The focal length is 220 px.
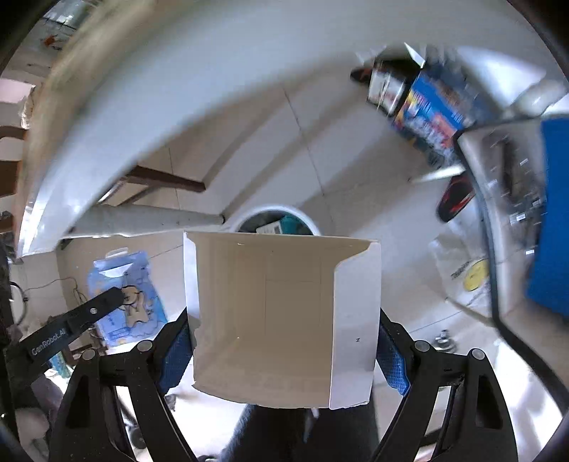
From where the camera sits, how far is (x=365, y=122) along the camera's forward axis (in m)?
0.684

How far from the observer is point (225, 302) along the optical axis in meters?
0.103

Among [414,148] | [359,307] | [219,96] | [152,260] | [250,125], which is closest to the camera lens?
[359,307]

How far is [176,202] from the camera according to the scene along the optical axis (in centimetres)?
88.1

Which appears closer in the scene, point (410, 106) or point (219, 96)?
point (219, 96)

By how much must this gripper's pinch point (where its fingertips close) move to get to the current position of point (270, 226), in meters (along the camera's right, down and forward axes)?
(-0.036, -0.076, 0.457)

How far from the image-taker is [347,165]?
0.714 metres

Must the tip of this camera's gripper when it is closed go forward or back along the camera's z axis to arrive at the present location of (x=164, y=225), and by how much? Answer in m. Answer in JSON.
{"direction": "forward", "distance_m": 0.364}

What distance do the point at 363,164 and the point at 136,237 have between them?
1110 millimetres

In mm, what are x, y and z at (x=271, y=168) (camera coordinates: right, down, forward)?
(-42, -270, 775)

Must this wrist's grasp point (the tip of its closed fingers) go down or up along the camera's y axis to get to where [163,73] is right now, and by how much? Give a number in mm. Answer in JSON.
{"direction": "up", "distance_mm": 126}

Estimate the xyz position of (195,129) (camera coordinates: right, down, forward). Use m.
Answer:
(-0.395, -0.506, 0.837)

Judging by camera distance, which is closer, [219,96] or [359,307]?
[359,307]

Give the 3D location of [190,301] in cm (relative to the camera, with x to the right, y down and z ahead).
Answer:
(-4.1, 2.6, 8.8)

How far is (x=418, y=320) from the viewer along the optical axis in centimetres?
68.9

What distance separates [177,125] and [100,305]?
0.141 m

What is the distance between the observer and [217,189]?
2.725 feet

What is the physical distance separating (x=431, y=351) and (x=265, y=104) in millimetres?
927

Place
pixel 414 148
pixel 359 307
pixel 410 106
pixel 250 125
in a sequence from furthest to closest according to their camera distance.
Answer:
pixel 250 125 → pixel 414 148 → pixel 410 106 → pixel 359 307

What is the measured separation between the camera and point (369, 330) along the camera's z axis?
0.256 ft

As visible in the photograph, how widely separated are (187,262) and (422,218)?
0.795m

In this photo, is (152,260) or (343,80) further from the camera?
(152,260)

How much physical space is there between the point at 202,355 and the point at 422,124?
2.407ft

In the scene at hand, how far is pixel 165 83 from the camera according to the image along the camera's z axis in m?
0.085

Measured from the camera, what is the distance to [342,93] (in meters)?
0.690

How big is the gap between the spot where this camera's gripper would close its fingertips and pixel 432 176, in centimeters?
58.6

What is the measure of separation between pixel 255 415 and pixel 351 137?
2.951 ft
